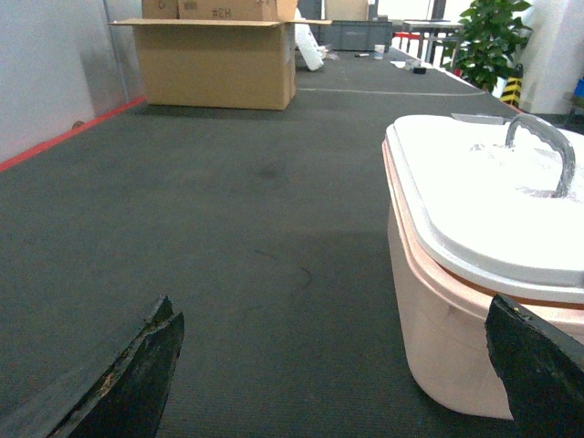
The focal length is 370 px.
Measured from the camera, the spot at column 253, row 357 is 34.9 cm away.
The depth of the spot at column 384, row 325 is 38.4 cm.
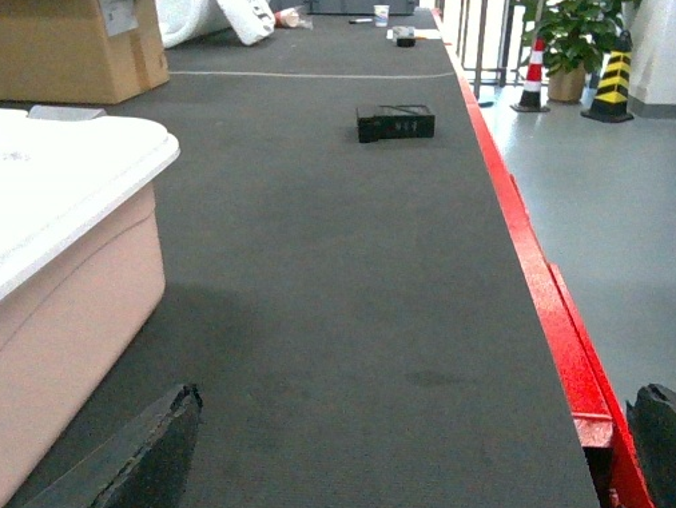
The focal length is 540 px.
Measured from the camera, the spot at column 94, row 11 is 111.2 cm away.
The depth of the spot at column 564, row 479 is 32.4 cm.
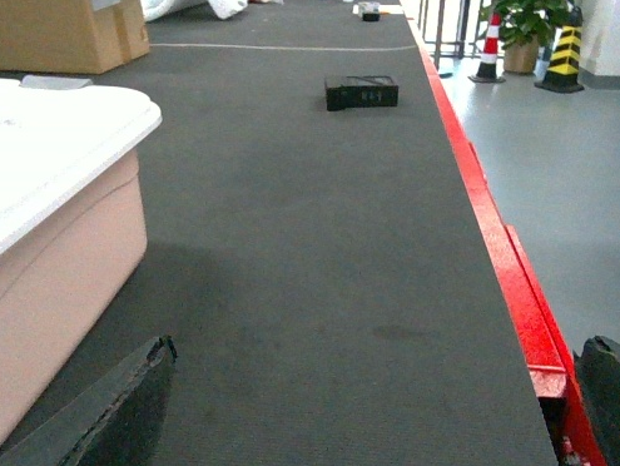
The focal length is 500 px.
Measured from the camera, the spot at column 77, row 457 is 7.3 cm away.
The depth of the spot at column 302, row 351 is 39.6 cm.
